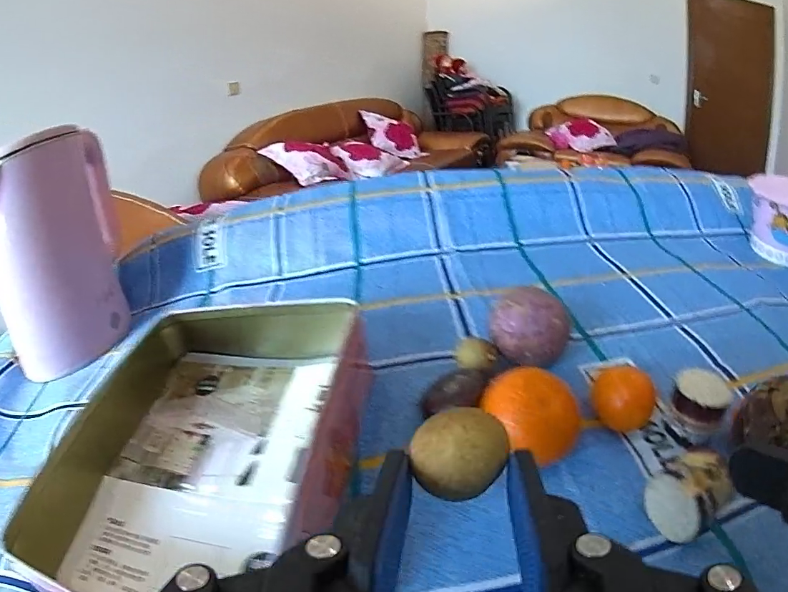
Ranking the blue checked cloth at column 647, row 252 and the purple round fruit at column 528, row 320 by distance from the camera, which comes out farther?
From the camera's viewpoint, the farther of the blue checked cloth at column 647, row 252 and the purple round fruit at column 528, row 320 is the blue checked cloth.
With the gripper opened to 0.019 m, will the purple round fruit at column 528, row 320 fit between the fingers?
No
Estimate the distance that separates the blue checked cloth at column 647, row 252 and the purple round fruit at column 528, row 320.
The distance of the blue checked cloth at column 647, row 252 from the purple round fruit at column 528, row 320 is about 24.4 cm.
